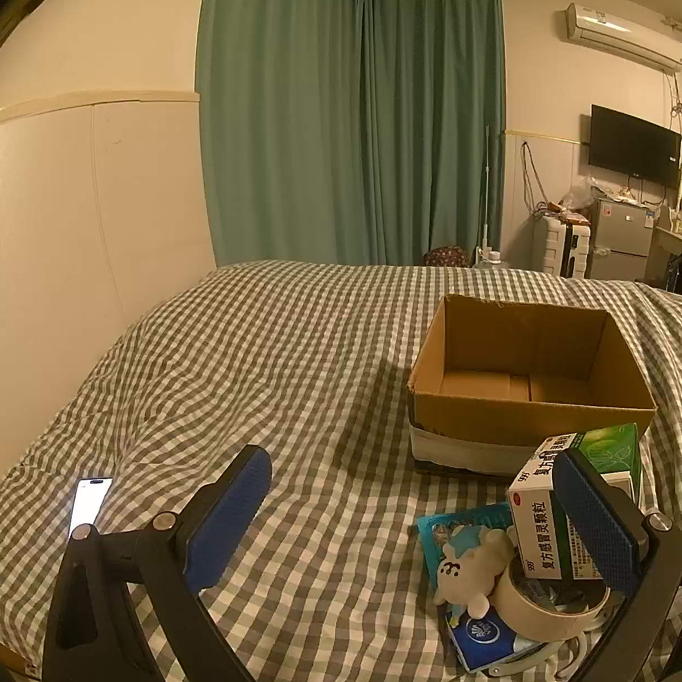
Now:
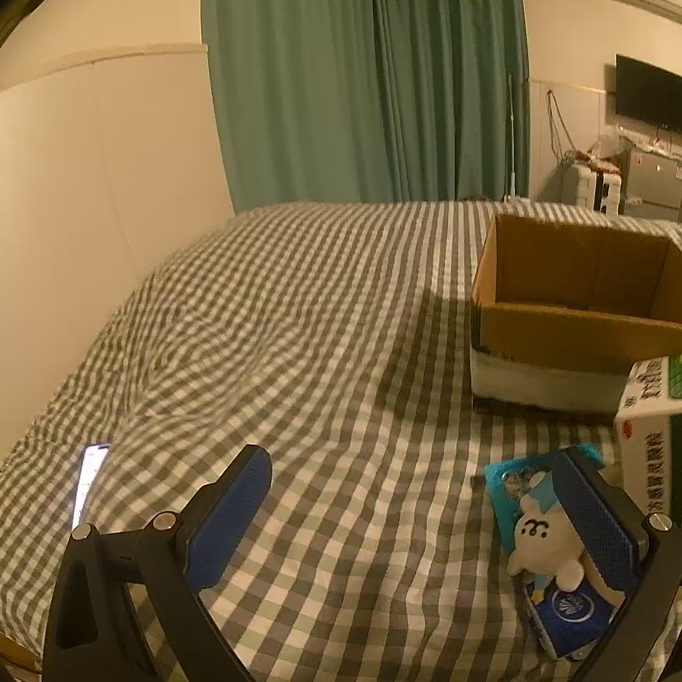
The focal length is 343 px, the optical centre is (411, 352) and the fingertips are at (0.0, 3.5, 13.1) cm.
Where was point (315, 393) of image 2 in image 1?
[283, 451]
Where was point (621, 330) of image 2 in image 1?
[537, 411]
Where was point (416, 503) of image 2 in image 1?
[360, 546]
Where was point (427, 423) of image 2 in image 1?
[375, 480]
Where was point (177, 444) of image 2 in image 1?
[171, 491]
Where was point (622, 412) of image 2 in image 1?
[514, 485]
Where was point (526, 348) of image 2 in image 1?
[453, 426]
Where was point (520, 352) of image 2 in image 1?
[449, 429]
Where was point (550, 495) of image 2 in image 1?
[465, 542]
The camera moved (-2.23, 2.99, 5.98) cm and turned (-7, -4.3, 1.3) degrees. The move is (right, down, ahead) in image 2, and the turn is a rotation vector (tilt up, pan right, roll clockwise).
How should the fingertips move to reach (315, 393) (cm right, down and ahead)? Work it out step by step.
Match in image 1: (283, 451)
Lens distortion: too large to triangulate
Depth ≈ 29.9 cm
Right of the camera ≈ -8.6 cm
Down from the camera ≈ 3.6 cm
Offset = (right, down, depth) - fingertips = (-8.6, 3.6, 29.9) - (0.0, 3.5, 13.1) = (-8.6, 0.1, 16.8) cm
Is that point where the fingertips would close? no
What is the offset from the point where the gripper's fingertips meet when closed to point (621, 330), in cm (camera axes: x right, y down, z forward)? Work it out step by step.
Match in image 1: (537, 411)
Lens distortion: too large to triangulate
Depth ≈ 22.0 cm
Right of the camera ≈ 15.6 cm
Down from the camera ≈ -1.7 cm
Offset = (right, down, depth) - fingertips = (15.6, -1.7, 22.0) - (0.0, 3.5, 13.1) = (15.6, -5.2, 8.9) cm
Is that point where the fingertips would close? no
